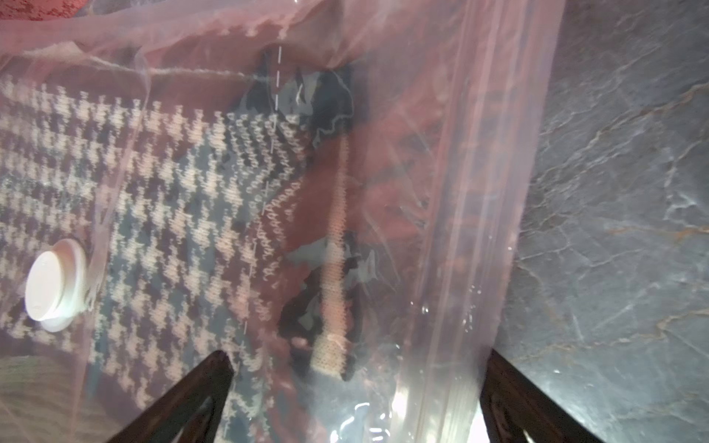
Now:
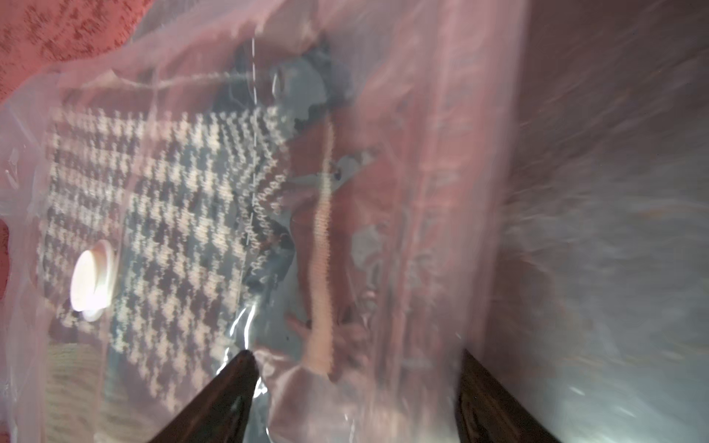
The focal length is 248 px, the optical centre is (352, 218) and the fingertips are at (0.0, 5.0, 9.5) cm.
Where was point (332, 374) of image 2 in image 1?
[344, 373]
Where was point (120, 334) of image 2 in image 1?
[91, 343]
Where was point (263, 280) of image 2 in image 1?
[275, 285]
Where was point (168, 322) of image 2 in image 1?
[159, 329]
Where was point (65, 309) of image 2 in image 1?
[13, 317]
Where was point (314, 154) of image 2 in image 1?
[332, 164]
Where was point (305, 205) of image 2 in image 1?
[320, 214]
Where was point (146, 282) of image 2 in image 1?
[128, 287]
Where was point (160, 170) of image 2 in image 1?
[146, 165]
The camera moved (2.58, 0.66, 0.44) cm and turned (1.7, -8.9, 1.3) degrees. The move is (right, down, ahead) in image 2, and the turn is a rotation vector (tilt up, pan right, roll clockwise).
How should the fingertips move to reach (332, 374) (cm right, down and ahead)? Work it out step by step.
Same point in image 1: (344, 373)
Lens distortion: small
Corrected for the turn = (344, 373) rotated by (-1.7, 8.9, -1.3) degrees = (387, 384)
Parallax in x = 387 − 332 = 55 px
Pixels from centre = 387 − 352 = 35 px
Depth = (focal length × move right − pixels from centre × move ahead) / parallax = (248 × 2.58 − 35 × 0.44) / 55 = (639.84 − 15.4) / 55 = 624.44 / 55 = 11.4 cm
Right of the camera ≈ -0.9 cm
Down from the camera ≈ 6.7 cm
Offset = (right, down, depth) − fingertips = (-0.9, 6.7, 11.4) − (0.0, 5.0, 9.5) = (-0.9, 1.7, 1.9) cm
Between the fingers? no
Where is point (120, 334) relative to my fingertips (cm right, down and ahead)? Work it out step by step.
Same point in image 1: (91, 343)
Lens distortion: small
Corrected for the turn = (91, 343) rotated by (-1.7, 8.9, -1.3) degrees = (161, 340)
Parallax in x = 161 − 120 = 41 px
Pixels from centre = 161 − 352 = -191 px
Depth = (focal length × move right − pixels from centre × move ahead) / parallax = (248 × 2.58 − (-191) × 0.44) / 41 = (639.84 − (-84.04)) / 41 = 723.88 / 41 = 17.7 cm
Right of the camera ≈ -16.6 cm
Down from the camera ≈ 7.8 cm
Offset = (right, down, depth) − fingertips = (-16.6, 7.8, 17.7) − (0.0, 5.0, 9.5) = (-16.6, 2.8, 8.2) cm
Between the fingers? no
